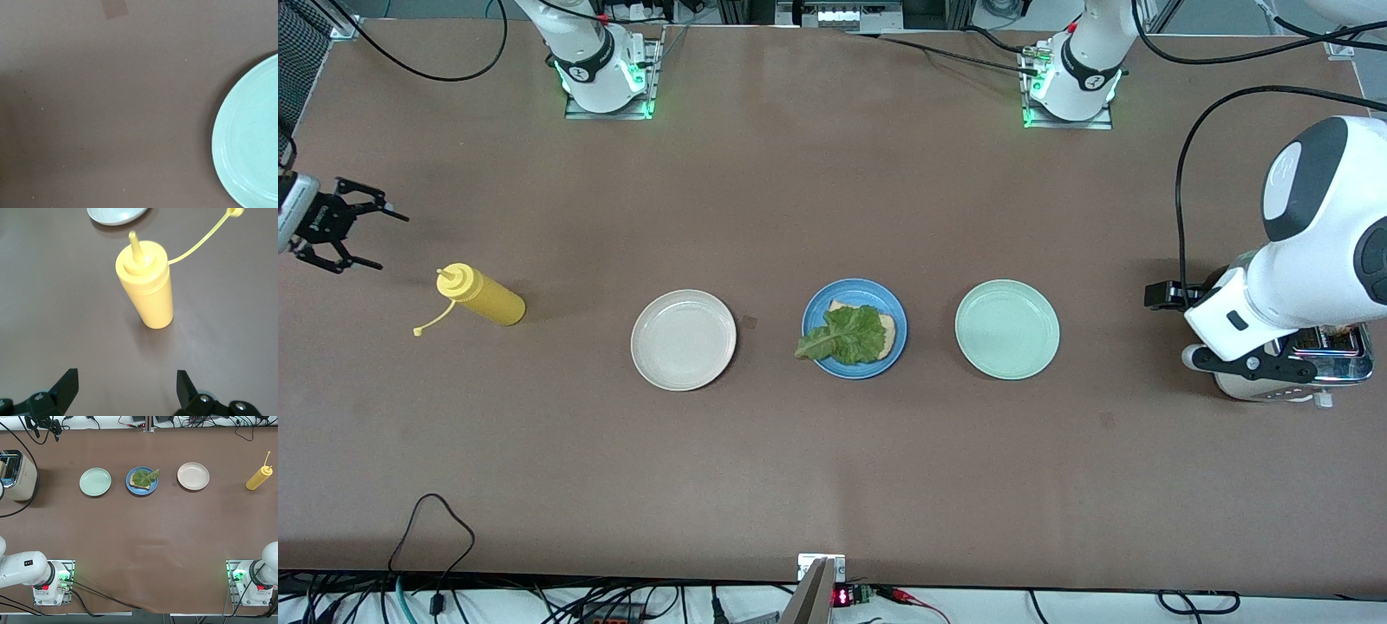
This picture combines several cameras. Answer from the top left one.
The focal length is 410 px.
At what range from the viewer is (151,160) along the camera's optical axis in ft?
1.543

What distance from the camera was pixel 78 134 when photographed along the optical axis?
0.468 m

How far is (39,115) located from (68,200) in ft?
0.373

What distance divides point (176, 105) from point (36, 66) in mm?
160

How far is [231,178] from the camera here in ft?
1.488

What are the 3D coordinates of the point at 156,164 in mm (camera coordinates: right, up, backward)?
(20, -71, -471)

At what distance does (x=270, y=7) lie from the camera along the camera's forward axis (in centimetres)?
42.0

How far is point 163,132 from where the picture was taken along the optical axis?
0.461 metres

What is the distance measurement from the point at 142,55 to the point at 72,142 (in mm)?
129

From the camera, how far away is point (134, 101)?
454mm

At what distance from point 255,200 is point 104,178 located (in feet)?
0.575

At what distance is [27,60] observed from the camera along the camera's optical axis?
450mm

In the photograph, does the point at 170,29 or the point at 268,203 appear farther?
the point at 268,203

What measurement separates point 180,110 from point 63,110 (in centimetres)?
13.1

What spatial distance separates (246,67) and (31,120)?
24.3cm

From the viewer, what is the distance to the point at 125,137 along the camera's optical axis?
1.526 ft

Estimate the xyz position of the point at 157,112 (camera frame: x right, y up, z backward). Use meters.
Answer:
(0.020, -0.010, -0.455)

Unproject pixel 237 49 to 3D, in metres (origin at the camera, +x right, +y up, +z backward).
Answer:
(0.101, 0.055, -0.433)

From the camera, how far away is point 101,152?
472 millimetres
